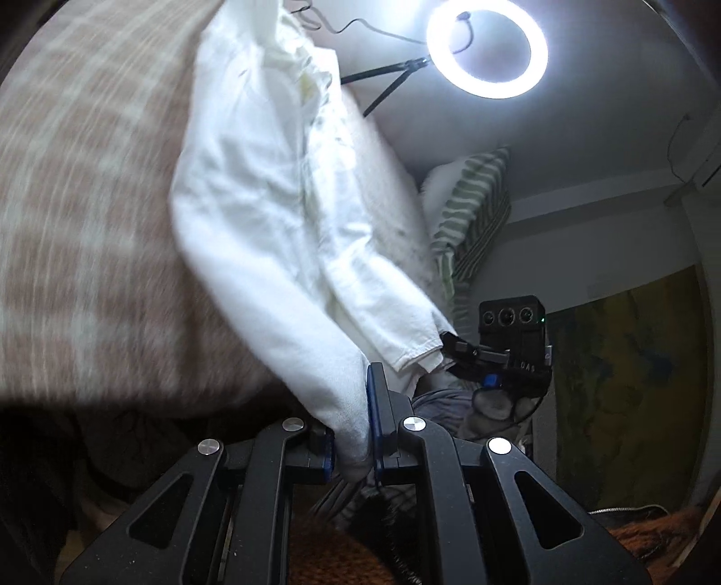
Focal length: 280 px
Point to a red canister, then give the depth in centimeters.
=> I'd need a view that shows the red canister, and this one doesn't.
